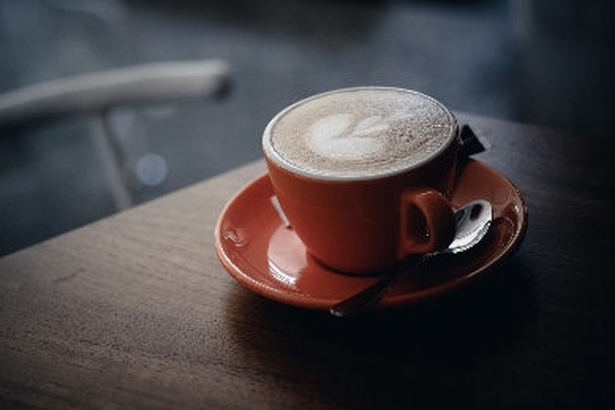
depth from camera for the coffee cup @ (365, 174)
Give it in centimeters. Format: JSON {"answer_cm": 49.6}
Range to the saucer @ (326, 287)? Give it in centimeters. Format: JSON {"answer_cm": 52.3}
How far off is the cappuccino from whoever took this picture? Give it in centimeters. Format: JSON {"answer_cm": 53.7}
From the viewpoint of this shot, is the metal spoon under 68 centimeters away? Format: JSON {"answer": true}
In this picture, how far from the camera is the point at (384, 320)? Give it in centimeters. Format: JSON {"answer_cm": 50.7}
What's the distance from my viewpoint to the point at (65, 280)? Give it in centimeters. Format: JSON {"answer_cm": 56.9}
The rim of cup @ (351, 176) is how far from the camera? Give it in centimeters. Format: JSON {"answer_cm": 49.7}
